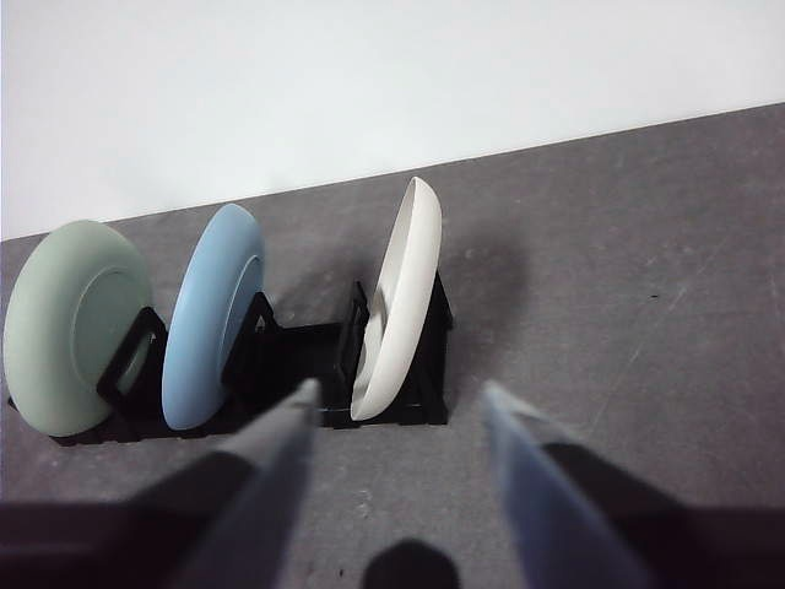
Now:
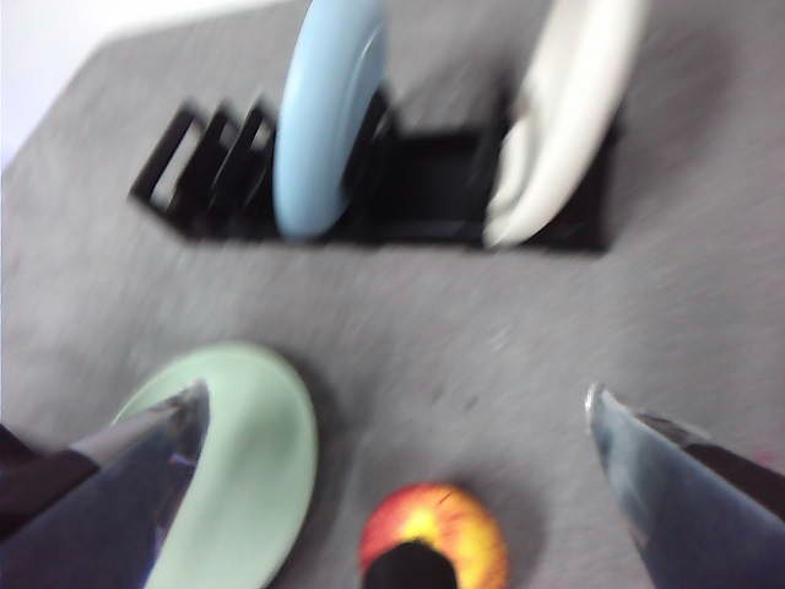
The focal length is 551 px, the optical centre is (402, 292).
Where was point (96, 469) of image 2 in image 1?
on the gripper
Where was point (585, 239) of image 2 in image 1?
[429, 411]
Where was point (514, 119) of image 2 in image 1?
[370, 316]
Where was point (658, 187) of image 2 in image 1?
[479, 365]
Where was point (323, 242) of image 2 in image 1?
[203, 433]
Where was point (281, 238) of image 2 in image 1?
[163, 433]
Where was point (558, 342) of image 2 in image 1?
[413, 503]
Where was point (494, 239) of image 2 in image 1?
[354, 415]
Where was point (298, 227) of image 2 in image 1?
[181, 421]
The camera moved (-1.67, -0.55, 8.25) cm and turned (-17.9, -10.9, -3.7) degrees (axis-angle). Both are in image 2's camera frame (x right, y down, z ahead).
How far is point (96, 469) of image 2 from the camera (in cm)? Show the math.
Same point in image 1: it moves with the camera, so can't triangulate
Depth ~ 8.8 cm
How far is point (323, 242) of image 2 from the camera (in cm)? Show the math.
Same point in image 1: (203, 433)
Lens distortion: small
Without the rotation = (203, 433) rotated by (17.9, 10.9, 3.7) degrees = (317, 246)
Disparity in x = 317 - 323 = -6 px, too small to triangulate
Depth ~ 48.3 cm
